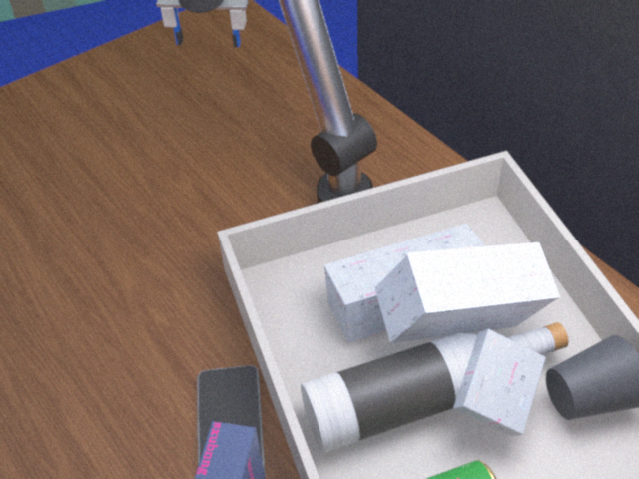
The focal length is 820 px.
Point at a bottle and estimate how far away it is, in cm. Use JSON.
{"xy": [400, 387], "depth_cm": 85.3}
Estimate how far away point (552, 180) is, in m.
1.522
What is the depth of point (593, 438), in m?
0.884
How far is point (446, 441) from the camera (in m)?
0.888
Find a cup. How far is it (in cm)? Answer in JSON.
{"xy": [596, 380], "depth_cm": 85.0}
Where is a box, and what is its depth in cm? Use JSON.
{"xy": [464, 290], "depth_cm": 84.0}
